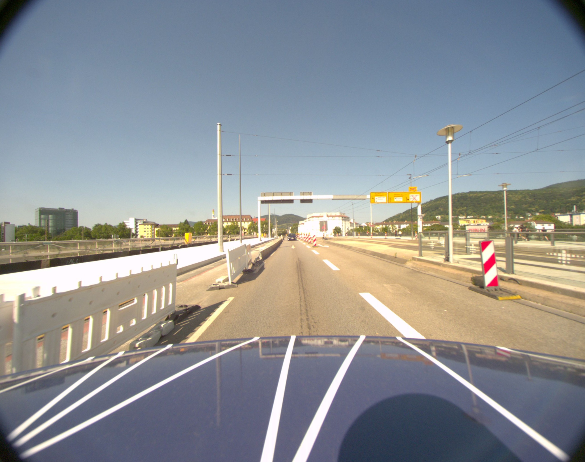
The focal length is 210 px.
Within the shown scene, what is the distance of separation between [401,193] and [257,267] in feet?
114

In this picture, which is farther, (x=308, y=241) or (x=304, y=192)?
(x=304, y=192)

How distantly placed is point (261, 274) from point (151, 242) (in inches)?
475

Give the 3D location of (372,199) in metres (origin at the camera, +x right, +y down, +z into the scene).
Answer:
(13.87, -5.88, 36.05)

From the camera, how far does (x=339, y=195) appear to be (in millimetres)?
35985

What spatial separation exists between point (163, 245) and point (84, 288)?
12.0m

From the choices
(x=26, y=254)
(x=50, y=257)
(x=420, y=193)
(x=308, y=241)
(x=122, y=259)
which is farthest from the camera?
(x=420, y=193)

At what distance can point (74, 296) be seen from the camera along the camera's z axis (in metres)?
5.26

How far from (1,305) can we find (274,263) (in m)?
8.29

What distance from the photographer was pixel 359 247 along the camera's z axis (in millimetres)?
16758

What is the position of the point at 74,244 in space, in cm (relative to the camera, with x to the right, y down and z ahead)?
(-1077, 57, 1008)

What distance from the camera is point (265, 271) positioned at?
877 centimetres

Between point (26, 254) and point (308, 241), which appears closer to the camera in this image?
point (26, 254)

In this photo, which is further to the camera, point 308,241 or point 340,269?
point 308,241

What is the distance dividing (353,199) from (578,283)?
110 ft

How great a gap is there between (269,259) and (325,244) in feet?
43.6

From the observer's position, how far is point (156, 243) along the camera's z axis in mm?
16144

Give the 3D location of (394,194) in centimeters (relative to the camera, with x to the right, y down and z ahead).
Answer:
(1788, -691, 3630)

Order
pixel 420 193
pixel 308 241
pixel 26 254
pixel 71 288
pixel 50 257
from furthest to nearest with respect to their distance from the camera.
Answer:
pixel 420 193
pixel 308 241
pixel 50 257
pixel 26 254
pixel 71 288

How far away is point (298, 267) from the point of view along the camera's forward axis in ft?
31.3

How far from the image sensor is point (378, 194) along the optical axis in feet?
118

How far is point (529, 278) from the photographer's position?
5084 mm

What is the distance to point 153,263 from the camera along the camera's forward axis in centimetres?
1052
